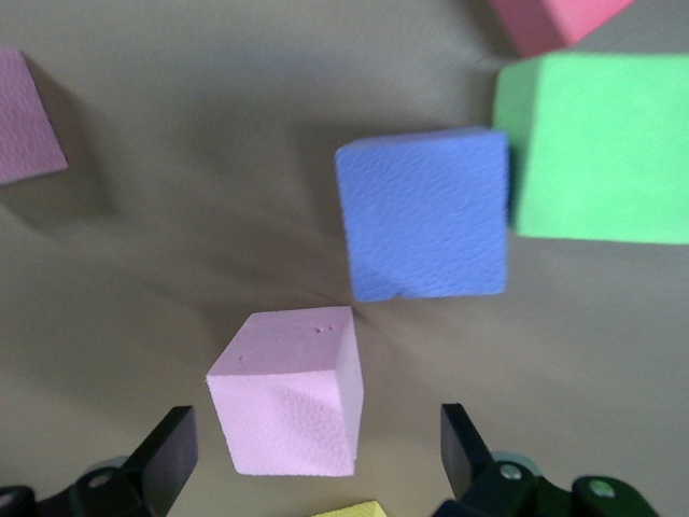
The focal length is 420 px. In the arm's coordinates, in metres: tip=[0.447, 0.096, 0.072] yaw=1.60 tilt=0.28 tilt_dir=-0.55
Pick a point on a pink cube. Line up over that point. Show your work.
Pink cube: pixel (289, 404)
Spot straight below the gripper: (326, 390)
Error right in the picture: about -0.017 m
Error up in the picture: about -0.008 m
Picture right, in the arm's axes = (cos(yaw), sin(yaw)) = (cos(1.60), sin(1.60)) = (-0.029, 1.000)
Picture up, in the arm's axes = (-sin(yaw), cos(yaw)) = (-1.000, -0.029)
Move = error right * picture right + error up * picture up = -0.017 * (-0.029, 1.000) + (-0.008) * (-1.000, -0.029) = (0.008, -0.017) m
New position = tip + move = (0.447, 0.096) + (0.008, -0.017) = (0.455, 0.079) m
Length of the move = sqrt(0.008^2 + (-0.017)^2) = 0.019 m
Lined up to begin with (within 0.02 m)? 0.019 < 0.02, so yes
